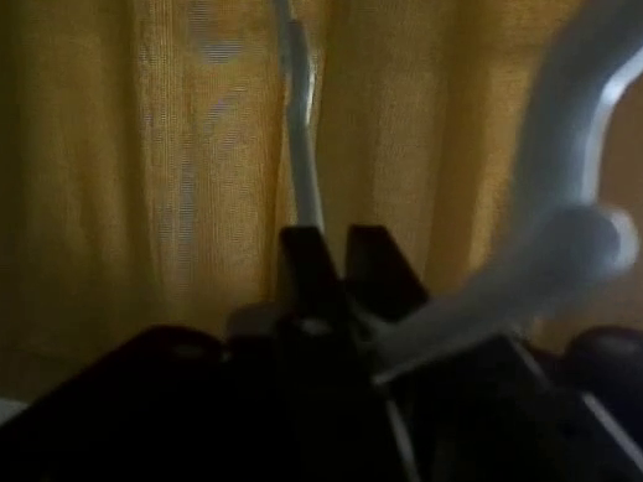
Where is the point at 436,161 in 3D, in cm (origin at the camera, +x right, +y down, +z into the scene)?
(12.0, -8.7, 101.5)

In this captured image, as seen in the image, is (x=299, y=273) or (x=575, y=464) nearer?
(x=575, y=464)

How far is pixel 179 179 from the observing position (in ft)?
3.35

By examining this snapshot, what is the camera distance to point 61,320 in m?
1.17

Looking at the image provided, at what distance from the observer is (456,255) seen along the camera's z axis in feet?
3.48

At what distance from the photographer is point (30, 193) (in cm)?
108.1

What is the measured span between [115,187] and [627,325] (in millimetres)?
584

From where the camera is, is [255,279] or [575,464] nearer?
[575,464]

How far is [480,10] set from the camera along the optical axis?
929mm

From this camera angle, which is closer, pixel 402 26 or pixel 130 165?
pixel 402 26

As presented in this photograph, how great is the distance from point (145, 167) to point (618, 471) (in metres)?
0.96

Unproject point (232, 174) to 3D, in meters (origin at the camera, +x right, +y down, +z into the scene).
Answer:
(-0.101, -0.075, 1.011)

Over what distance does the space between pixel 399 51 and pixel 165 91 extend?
0.25 metres

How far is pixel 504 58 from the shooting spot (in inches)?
37.93

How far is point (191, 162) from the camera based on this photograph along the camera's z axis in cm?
100.8

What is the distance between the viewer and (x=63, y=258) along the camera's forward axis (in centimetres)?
112.4

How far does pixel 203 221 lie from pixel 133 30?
0.771ft

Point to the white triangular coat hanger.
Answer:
(559, 143)
